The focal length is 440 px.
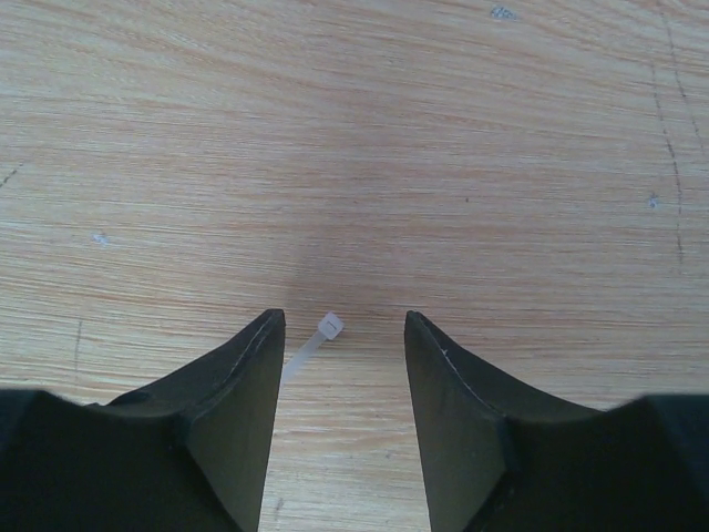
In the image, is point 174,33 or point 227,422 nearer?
point 227,422

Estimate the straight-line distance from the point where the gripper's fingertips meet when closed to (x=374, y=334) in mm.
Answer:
18

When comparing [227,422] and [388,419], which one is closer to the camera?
[227,422]

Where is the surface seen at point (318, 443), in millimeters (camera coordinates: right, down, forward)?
(-14, 65, 161)

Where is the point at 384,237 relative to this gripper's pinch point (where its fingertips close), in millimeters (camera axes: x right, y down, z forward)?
(16, -29, 12)

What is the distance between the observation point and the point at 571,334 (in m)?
0.16

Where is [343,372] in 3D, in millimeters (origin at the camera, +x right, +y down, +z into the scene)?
(-5, 38, 161)

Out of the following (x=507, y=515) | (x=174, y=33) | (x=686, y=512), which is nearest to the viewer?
(x=686, y=512)

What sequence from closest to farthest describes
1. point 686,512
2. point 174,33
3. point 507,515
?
point 686,512
point 507,515
point 174,33

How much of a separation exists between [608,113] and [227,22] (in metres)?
0.15

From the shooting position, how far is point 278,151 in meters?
0.16

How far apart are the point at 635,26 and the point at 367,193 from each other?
11.8cm

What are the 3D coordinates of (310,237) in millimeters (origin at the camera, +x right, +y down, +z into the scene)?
(-17, -11, 160)

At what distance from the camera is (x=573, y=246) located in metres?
0.16

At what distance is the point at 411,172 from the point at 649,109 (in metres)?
0.09

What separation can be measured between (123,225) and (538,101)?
161 millimetres

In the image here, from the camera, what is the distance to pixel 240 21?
0.523ft

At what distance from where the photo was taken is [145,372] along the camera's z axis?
0.16 m

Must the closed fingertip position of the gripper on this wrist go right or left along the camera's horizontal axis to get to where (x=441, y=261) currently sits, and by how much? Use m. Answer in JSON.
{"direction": "right", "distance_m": 0.037}

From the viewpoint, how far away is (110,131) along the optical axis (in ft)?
0.52

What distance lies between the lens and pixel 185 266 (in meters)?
0.16

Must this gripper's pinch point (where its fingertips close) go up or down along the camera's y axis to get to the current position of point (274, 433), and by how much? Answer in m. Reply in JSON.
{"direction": "down", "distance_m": 0.043}

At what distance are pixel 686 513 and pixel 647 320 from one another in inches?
6.06

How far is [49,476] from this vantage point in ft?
0.13

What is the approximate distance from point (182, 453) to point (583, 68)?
17.9cm

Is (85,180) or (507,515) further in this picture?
(85,180)

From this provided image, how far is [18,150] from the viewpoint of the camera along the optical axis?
0.521 feet
